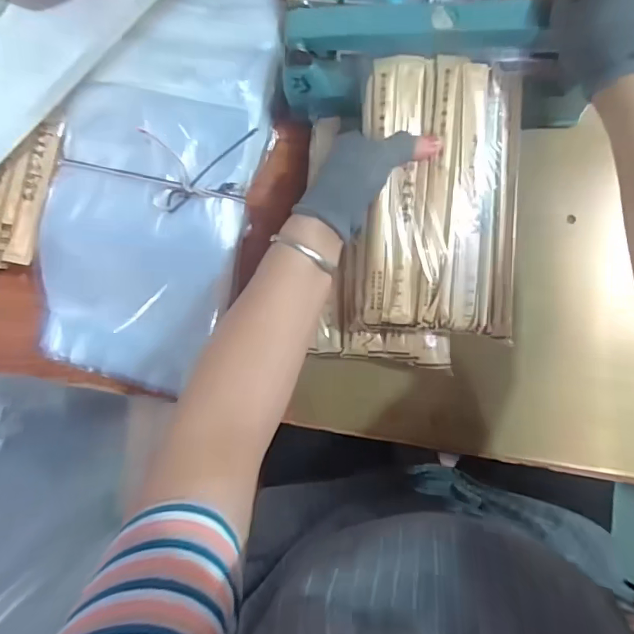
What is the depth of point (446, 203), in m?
0.363
